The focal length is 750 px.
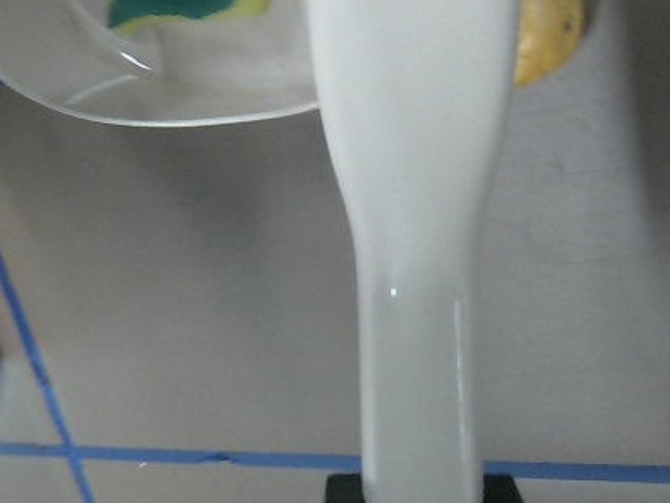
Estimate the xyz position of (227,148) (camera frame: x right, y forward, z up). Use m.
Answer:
(-0.051, 0.364, 0.050)

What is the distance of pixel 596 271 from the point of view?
0.32 m

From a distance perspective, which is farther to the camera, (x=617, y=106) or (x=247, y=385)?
(x=247, y=385)

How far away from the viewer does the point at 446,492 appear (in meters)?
0.14

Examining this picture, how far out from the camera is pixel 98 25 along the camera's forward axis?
1.173 ft

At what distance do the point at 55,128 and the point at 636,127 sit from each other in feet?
0.94

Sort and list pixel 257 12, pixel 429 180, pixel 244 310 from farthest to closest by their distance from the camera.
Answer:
pixel 244 310
pixel 257 12
pixel 429 180

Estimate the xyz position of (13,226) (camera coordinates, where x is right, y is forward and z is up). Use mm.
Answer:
(-182, 435, 14)

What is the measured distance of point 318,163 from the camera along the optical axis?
348mm

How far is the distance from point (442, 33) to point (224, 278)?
27.4cm

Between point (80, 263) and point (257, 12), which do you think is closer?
point (257, 12)

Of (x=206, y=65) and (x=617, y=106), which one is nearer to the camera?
(x=617, y=106)

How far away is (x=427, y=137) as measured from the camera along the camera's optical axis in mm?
137

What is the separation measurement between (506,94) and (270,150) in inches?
8.82

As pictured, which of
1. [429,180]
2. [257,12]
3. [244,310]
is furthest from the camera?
[244,310]

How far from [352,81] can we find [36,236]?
339 mm

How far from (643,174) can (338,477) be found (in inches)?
7.85

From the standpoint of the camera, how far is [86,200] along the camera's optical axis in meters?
0.41

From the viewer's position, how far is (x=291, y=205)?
36.2cm

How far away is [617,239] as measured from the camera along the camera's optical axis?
307mm

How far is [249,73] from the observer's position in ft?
1.12

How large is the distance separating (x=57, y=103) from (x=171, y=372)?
175 millimetres

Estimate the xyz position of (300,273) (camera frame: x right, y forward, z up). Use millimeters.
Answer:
(-17, 374, -11)
